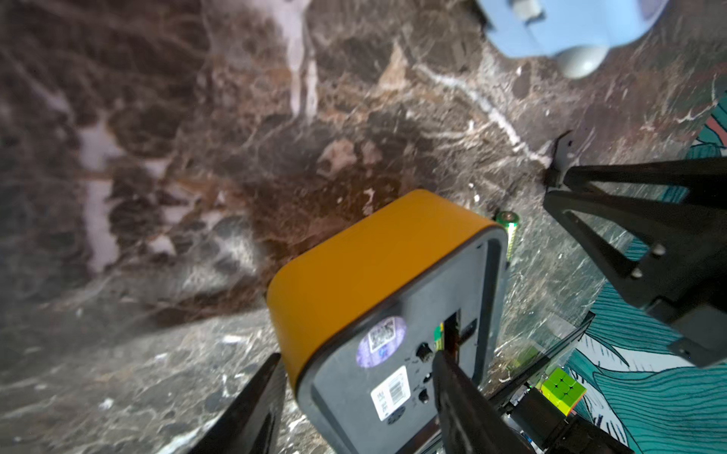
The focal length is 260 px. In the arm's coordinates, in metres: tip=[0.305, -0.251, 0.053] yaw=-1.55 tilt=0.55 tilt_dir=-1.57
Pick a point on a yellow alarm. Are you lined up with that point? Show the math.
Yellow alarm: at (378, 274)
Going straight down, the gripper lands at: (357, 364)
Offset right in the picture ≈ 0.013 m
Offset up in the picture ≈ 0.032 m
Picture right, in the arm's axes = (cos(yaw), sin(yaw)) = (cos(-1.55), sin(-1.55)) = (0.021, -1.000)
Picture up, in the arm's axes = (-sin(yaw), cos(yaw)) = (1.000, 0.021)
Move = offset right × picture right + offset up × picture up = 0.013 × (0.021, -1.000) + 0.032 × (1.000, 0.021) = (0.032, -0.012) m
Target = tip + move = (0.305, -0.251) + (0.032, -0.012) = (0.337, -0.263) m
Distance to move = √(0.032² + (-0.012)²) = 0.034 m
Lined up (within 0.02 m)? 0.034 ≥ 0.02, so no
